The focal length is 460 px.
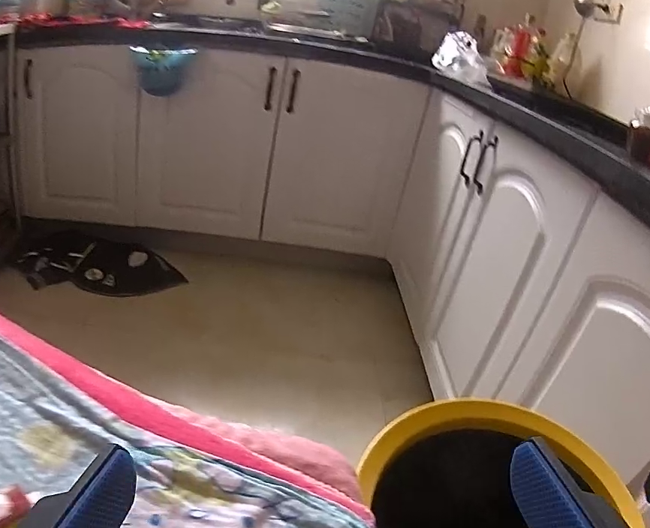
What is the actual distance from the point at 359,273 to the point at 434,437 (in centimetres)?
121.8

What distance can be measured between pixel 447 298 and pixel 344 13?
3.963ft

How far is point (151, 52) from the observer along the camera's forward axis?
104.7 centimetres

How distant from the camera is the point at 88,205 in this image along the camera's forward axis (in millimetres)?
1373

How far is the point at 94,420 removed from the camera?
239 mm

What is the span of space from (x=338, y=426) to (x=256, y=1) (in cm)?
153.7

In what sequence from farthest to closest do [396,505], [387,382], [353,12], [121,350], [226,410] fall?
[353,12], [387,382], [121,350], [226,410], [396,505]

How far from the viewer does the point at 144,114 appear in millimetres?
1241

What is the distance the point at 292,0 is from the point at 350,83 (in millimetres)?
640

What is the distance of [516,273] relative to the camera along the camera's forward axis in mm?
731

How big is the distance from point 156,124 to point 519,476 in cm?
136.8

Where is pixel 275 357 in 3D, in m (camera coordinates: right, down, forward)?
(-0.127, 0.240, 1.176)

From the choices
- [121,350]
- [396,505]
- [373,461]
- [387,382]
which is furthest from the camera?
[387,382]

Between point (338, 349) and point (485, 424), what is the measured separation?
2.875 ft

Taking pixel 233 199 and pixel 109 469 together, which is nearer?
pixel 109 469

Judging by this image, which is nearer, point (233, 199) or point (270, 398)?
point (270, 398)

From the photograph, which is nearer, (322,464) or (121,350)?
(322,464)

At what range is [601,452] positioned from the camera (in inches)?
17.33

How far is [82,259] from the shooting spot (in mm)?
1333

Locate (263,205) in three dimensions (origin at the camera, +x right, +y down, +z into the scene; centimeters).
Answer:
(-19.1, -18.3, 142.8)

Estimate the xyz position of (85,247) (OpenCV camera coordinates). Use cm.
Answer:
(-78.5, -7.5, 138.6)

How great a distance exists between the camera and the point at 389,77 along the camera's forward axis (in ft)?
4.071

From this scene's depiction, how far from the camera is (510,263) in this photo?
0.759 metres
